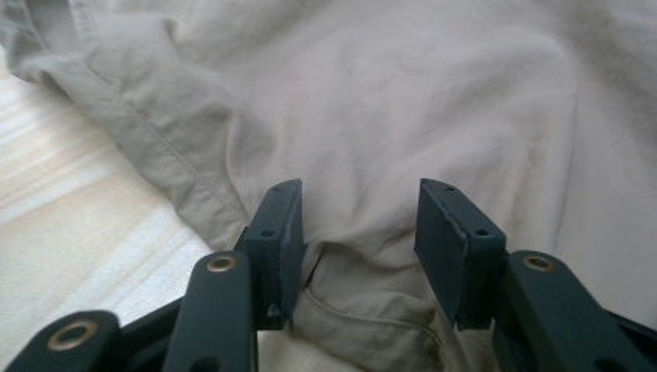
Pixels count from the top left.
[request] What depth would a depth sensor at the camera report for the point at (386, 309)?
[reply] 95mm
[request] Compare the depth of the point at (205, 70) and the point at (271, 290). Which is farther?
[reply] The point at (205, 70)
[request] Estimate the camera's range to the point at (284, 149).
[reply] 135mm
